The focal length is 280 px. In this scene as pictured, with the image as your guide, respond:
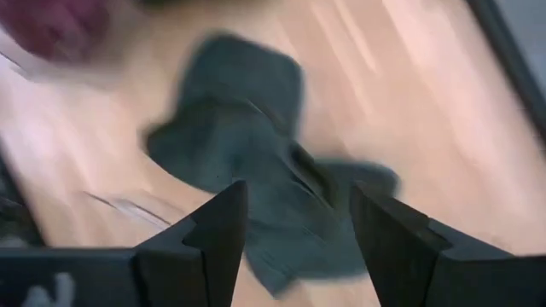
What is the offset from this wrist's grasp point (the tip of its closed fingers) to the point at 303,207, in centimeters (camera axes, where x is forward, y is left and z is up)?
(26.2, -3.1, -5.4)

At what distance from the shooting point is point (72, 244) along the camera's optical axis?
1.392ft

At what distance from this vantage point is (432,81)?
0.391 meters

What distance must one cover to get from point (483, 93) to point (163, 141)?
451 mm

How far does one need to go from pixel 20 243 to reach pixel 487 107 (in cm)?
71.3

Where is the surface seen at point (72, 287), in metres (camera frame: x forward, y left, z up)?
(0.036, 0.026, -0.018)

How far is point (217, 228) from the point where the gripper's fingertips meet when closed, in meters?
0.047

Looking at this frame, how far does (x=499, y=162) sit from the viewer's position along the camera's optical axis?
0.386m

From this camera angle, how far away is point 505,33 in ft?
1.212

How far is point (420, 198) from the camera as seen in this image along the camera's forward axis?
393mm

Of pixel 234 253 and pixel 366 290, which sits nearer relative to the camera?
pixel 234 253

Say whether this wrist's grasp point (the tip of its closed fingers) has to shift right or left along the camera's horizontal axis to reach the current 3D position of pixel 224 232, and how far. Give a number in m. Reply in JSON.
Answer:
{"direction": "left", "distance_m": 0.023}

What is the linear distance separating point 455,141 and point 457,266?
0.407 m

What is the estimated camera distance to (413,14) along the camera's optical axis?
392mm

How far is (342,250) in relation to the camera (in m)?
0.361

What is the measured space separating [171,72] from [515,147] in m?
0.510

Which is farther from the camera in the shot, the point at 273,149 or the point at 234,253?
the point at 273,149

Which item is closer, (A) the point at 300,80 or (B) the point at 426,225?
(B) the point at 426,225

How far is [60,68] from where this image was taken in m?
0.427

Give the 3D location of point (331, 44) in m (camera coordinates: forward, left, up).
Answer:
(0.400, -0.086, 0.158)

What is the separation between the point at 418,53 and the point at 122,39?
0.432 meters

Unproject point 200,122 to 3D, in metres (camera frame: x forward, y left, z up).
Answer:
(0.376, 0.098, 0.043)

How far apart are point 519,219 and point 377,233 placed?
442 mm

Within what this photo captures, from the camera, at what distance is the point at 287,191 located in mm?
371

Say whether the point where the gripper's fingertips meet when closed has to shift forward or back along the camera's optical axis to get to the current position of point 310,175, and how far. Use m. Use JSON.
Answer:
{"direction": "forward", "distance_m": 0.256}
